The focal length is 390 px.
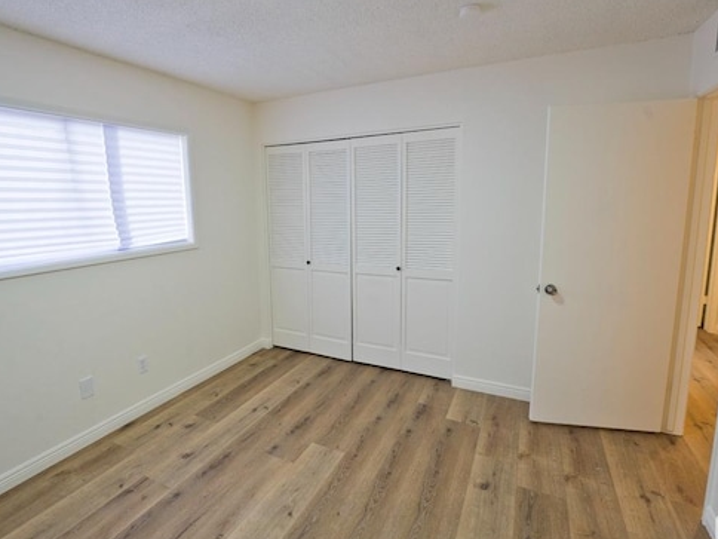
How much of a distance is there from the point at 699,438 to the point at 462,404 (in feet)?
4.42

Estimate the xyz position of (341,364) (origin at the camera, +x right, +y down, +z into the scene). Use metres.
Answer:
(-0.18, 0.87, 3.67)

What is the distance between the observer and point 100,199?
7.70 feet

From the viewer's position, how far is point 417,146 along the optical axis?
10.3 ft

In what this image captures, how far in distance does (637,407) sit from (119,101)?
12.6ft

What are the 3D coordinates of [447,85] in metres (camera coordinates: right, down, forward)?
(0.64, -1.37, 2.95)

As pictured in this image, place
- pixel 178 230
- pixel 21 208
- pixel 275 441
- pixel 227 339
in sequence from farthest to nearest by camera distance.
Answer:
pixel 227 339 → pixel 178 230 → pixel 275 441 → pixel 21 208

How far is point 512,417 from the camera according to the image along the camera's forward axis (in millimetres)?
2845

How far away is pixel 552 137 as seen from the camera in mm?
2519

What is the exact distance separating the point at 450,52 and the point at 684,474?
2.73 m

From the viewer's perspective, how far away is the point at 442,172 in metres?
3.10

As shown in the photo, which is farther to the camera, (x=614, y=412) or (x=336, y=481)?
(x=614, y=412)

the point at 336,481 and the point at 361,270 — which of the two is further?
the point at 361,270

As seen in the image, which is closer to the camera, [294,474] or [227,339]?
[294,474]

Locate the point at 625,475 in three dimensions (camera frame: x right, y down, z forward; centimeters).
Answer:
(139, 109, 231)

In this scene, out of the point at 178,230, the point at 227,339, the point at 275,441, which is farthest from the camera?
the point at 227,339

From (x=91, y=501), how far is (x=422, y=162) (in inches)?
119

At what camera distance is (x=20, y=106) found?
6.08 feet

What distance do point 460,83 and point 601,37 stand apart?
84 cm

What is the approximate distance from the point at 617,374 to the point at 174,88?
3.60 m

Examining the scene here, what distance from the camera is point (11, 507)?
184cm

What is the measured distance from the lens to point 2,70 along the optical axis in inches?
69.8

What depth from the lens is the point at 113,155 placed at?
241cm
